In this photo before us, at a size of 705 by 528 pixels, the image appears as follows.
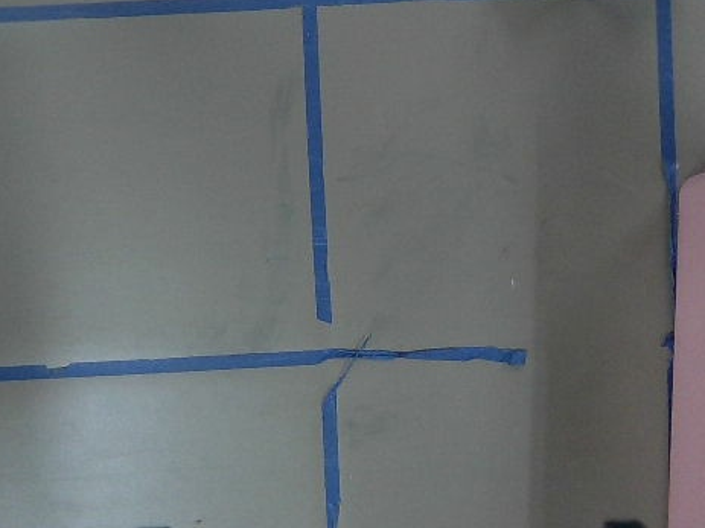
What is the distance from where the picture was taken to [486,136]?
0.474 meters

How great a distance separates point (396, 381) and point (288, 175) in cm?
15.5

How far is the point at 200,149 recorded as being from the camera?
1.525ft

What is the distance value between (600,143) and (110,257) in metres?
0.334

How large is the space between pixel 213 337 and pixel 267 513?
12.6cm

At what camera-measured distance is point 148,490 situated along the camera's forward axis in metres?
0.470

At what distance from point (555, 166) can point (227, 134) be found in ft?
0.714

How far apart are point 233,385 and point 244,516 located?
9.0 cm

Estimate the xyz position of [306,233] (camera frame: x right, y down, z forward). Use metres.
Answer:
(-0.030, -0.020, 0.470)

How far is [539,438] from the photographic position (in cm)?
48.2

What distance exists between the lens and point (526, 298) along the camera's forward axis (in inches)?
18.83

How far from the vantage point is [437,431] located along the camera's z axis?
0.478 m

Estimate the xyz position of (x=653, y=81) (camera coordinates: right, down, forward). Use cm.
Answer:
(19.9, -12.1, 47.8)

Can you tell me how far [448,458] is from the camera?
479 mm

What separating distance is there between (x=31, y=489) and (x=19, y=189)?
202 mm

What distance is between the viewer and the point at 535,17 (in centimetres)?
47.3

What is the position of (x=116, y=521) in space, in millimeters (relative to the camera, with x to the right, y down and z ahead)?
(-160, 175, 469)

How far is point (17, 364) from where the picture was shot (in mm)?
463
